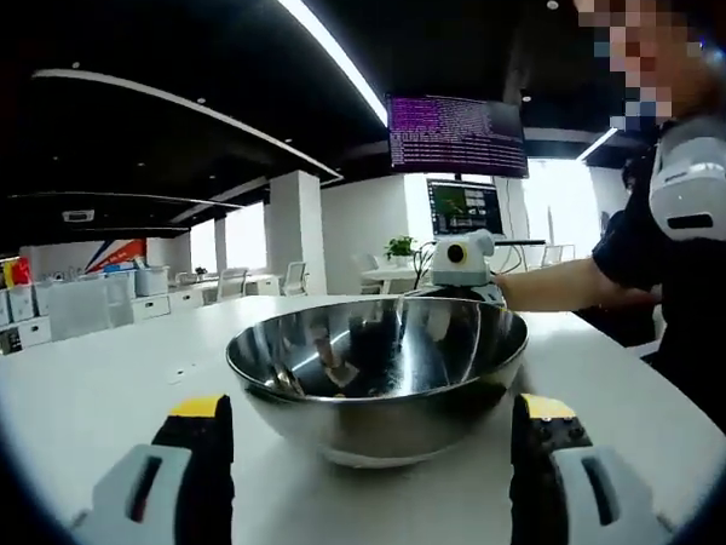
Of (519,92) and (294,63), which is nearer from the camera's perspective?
(294,63)

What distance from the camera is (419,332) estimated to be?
0.223 meters

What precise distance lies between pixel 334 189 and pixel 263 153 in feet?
5.996

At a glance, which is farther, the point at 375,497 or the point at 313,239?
the point at 313,239

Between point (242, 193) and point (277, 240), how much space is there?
1.518m

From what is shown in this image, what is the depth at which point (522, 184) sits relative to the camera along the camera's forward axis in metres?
4.039

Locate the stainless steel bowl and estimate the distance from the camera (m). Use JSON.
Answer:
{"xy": [378, 376], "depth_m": 0.201}

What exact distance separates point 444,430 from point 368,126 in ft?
12.855

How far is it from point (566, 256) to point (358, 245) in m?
3.863

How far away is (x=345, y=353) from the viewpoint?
8.21 inches

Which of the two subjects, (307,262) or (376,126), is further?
(307,262)

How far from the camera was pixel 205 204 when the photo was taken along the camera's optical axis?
4.906 m

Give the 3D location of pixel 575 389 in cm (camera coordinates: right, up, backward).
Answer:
(20.1, -11.1, -16.0)

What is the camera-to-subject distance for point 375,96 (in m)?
2.188

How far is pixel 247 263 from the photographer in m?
5.135

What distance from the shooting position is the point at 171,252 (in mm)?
5442

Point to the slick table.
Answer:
(87,389)

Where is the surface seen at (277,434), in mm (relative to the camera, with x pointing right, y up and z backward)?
(-72, -132, -172)

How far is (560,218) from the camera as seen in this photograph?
3739 mm
